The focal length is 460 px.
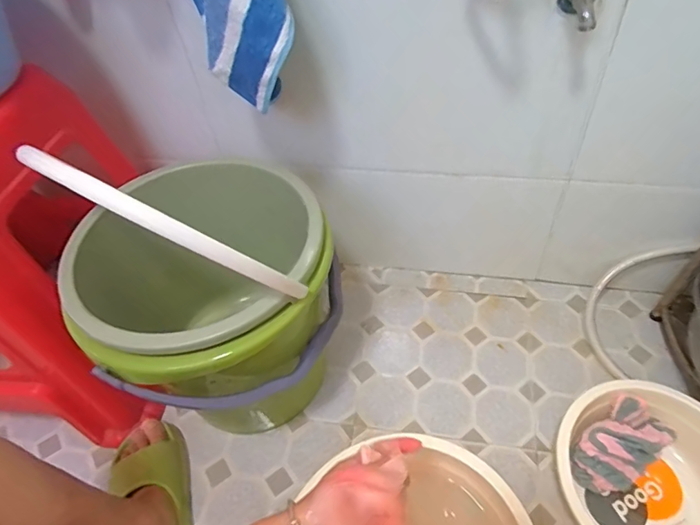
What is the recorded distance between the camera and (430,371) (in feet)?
2.70

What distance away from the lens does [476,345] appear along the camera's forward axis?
84.7cm

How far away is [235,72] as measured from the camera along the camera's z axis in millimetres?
598

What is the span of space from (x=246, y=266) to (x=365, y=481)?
9.68 inches

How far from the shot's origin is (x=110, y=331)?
0.53m

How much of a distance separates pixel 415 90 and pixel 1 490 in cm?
65.7

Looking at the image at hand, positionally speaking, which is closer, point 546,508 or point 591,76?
point 591,76

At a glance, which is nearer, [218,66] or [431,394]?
[218,66]

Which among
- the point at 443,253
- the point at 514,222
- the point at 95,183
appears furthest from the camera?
the point at 443,253

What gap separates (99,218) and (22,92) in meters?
0.17

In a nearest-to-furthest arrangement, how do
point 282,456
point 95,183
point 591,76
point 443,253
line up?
point 95,183 < point 591,76 < point 282,456 < point 443,253

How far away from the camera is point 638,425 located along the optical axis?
0.66m

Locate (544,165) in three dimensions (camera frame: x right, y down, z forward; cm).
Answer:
(31.2, -15.5, 72.0)

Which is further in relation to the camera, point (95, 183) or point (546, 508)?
point (546, 508)

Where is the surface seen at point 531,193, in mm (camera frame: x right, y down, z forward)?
(310, -119, 772)

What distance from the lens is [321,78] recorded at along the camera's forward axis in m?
0.74

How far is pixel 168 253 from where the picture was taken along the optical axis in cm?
73.2

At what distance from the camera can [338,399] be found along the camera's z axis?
807 mm

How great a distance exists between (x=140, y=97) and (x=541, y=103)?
699mm

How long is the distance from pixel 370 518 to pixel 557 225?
66.1 centimetres

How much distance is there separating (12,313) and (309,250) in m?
0.40

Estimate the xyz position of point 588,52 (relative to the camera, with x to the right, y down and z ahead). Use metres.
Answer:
(0.309, -0.272, 0.579)

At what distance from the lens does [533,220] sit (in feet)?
2.70
